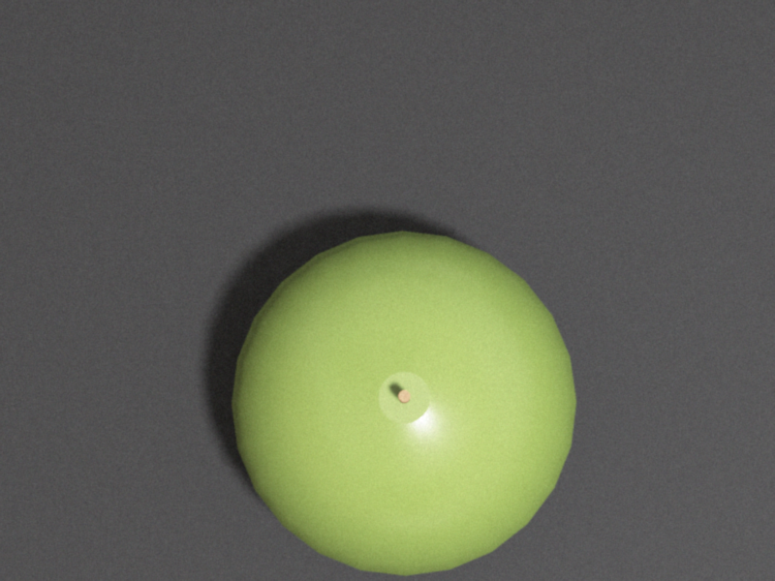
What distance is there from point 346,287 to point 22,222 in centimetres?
10.4

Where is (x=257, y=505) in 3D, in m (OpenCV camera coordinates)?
(-0.032, 0.052, 0.707)

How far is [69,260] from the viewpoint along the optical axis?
2.335 feet

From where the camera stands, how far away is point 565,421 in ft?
2.157

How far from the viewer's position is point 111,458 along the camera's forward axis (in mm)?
708

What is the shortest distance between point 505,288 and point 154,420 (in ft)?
0.342

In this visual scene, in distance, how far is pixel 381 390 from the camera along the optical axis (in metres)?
0.636

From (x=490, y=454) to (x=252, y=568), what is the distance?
9.1cm

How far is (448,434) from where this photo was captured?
637mm

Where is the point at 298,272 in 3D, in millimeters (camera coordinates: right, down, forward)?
(-20, -4, 666)

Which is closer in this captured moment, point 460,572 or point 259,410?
point 259,410

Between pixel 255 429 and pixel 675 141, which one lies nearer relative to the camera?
pixel 255 429

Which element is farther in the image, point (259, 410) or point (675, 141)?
point (675, 141)

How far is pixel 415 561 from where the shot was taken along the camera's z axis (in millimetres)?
654

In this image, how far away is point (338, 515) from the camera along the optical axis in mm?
645

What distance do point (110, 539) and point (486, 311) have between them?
122mm

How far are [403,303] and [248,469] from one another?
0.056 metres

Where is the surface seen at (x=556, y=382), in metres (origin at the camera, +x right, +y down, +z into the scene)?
(0.038, 0.021, 0.654)

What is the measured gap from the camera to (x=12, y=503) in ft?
2.321

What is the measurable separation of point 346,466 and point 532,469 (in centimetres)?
4.2

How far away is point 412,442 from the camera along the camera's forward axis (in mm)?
636
